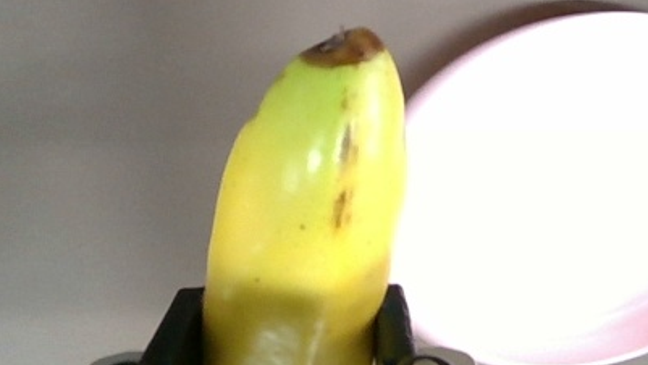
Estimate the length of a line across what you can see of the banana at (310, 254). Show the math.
Actual span ≈ 3.7 cm
Opposite edges: (210, 239), (388, 267)
Span in pixels = √((388 - 210)² + (267 - 239)²) = 180 px
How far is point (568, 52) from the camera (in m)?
0.27
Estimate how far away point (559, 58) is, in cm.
27.4
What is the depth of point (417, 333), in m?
0.32
